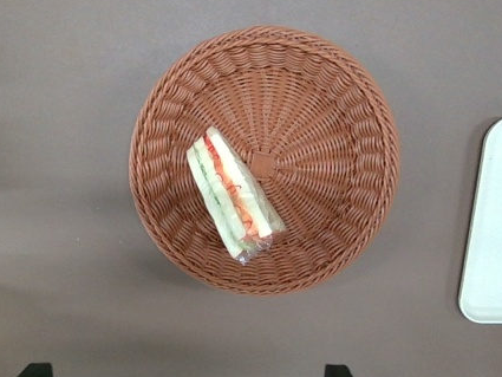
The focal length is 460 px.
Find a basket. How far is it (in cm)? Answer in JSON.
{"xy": [302, 112], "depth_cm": 51.9}
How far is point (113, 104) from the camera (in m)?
0.533
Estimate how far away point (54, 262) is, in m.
0.584
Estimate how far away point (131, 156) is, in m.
0.496
